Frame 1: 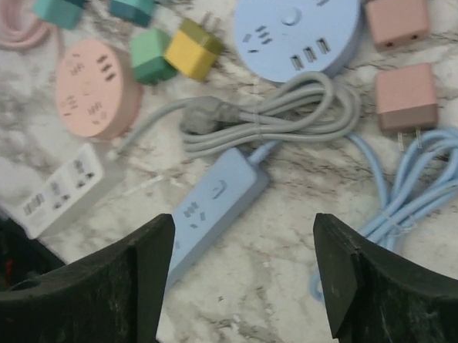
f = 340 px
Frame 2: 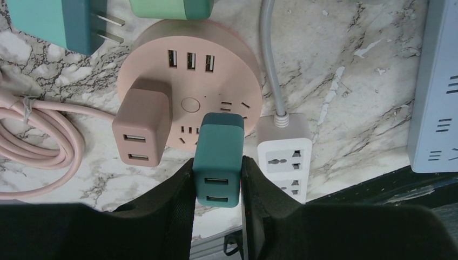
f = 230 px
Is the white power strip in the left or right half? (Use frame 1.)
left
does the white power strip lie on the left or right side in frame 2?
right
